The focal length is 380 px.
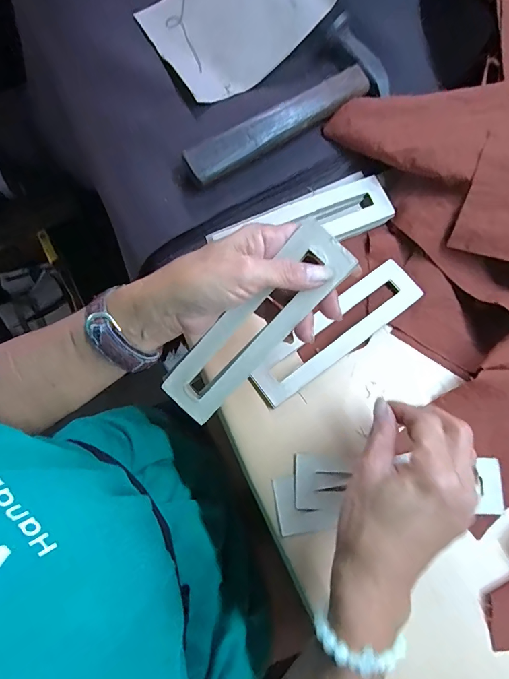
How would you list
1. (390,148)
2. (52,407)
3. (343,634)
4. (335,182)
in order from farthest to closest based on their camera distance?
(335,182), (390,148), (52,407), (343,634)

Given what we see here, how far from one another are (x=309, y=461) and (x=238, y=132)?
0.279m

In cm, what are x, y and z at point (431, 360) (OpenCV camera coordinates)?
(14.8, 1.8, 31.6)

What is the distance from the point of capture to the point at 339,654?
0.197 metres

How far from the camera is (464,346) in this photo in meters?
0.312

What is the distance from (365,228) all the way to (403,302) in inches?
2.92

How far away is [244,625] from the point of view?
0.365 metres

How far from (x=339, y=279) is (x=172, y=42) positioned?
30.7cm

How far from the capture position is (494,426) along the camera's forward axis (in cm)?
29.6

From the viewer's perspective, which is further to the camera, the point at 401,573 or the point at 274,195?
the point at 274,195

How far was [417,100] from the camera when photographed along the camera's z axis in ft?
1.020

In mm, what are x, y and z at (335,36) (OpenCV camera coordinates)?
(71, -266, 330)

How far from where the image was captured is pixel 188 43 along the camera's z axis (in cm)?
36.2

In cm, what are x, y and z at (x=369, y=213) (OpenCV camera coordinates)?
(10.2, -11.2, 33.4)

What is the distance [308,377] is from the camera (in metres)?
0.309

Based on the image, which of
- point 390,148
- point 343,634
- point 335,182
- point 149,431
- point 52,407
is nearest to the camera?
point 343,634

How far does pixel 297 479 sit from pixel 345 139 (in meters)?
0.293

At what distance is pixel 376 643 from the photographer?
0.669 feet

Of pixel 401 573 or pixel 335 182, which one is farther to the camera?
pixel 335 182

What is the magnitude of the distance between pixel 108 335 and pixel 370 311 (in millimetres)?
209

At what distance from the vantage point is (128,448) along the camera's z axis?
0.378 m

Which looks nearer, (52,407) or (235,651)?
(52,407)

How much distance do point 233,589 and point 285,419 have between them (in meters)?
0.200
